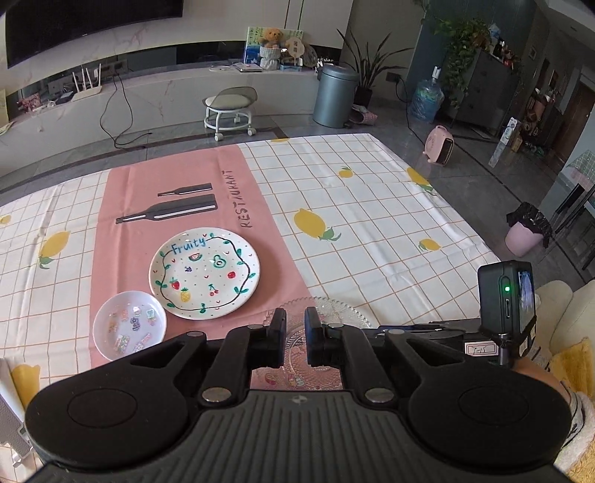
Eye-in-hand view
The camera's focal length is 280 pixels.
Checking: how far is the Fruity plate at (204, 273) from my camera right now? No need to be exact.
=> I'd say 34 cm.
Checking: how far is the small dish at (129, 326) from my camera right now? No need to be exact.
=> I'd say 27 cm.
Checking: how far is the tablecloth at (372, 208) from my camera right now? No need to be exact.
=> I'd say 50 cm.
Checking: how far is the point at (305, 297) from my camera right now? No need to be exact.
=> I'd say 35 cm.
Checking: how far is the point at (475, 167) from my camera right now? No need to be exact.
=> I'd say 179 cm.
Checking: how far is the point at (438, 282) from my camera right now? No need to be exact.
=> I'd say 40 cm.
